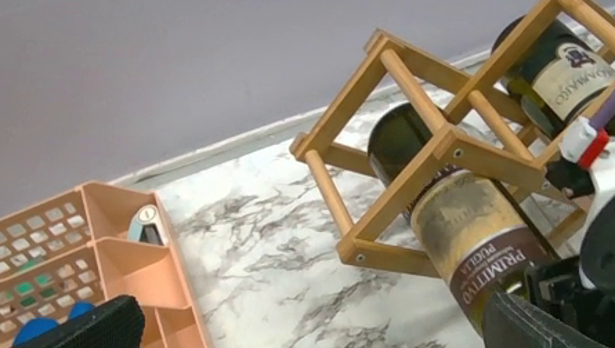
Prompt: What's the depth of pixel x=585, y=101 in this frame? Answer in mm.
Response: Looks like 451 mm.

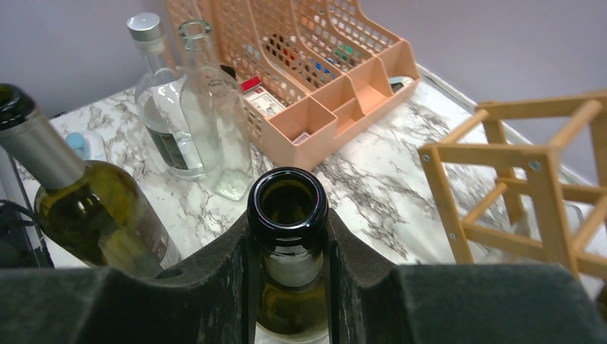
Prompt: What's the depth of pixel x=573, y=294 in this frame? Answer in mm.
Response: Looks like 32 mm.

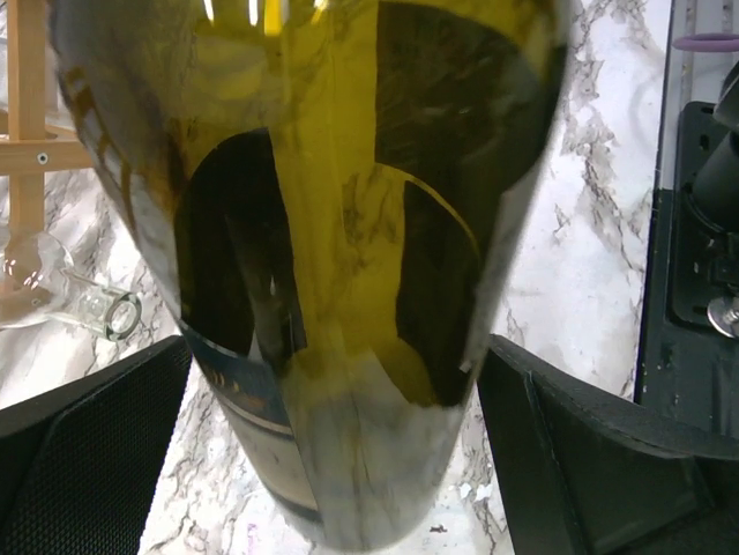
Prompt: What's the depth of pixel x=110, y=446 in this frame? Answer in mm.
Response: Looks like 98 mm.

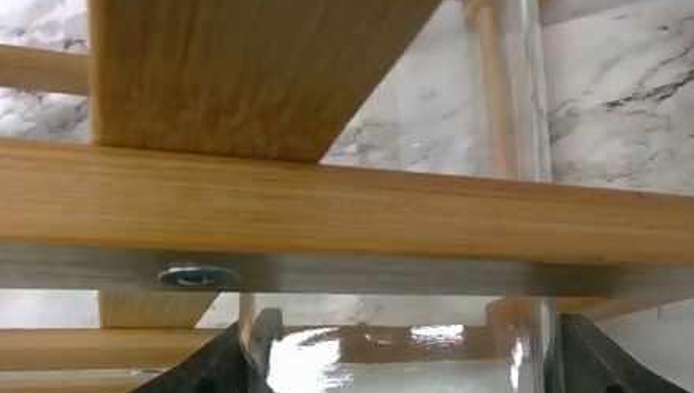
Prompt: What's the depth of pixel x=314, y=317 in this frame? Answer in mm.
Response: Looks like 107 mm.

